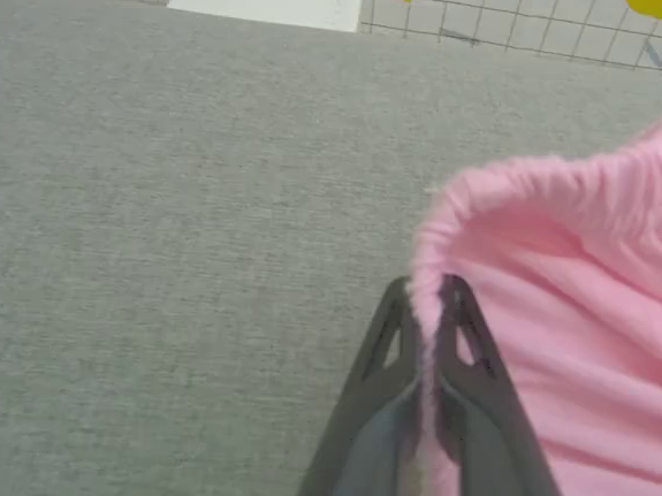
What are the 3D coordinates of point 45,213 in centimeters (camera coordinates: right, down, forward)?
(-9.3, -1.1, 19.8)

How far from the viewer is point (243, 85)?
0.251 m

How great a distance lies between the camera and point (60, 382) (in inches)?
6.31

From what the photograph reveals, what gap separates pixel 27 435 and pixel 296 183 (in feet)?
0.370

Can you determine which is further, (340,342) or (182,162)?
(182,162)

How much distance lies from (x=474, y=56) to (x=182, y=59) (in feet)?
0.461

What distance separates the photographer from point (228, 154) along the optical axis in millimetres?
219

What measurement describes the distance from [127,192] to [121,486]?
0.101 metres

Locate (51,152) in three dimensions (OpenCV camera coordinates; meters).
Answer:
(-0.100, -0.035, 0.217)

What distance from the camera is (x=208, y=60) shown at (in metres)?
0.264

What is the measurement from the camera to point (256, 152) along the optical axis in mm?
221

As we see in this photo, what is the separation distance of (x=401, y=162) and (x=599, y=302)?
0.096m

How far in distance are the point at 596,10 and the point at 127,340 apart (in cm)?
78.3

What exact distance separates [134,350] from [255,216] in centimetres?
5.9

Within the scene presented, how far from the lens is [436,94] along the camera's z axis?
255 millimetres

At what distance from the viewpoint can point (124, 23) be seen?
0.935ft

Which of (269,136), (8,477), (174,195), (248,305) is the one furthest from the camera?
(269,136)

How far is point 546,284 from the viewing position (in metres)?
0.156

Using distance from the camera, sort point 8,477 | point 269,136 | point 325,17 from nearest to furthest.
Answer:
1. point 8,477
2. point 269,136
3. point 325,17

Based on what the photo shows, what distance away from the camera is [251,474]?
0.145 metres

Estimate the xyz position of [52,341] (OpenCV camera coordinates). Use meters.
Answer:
(-0.078, 0.026, 0.168)

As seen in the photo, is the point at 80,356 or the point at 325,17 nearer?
the point at 80,356

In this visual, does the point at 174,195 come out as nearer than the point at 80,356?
No
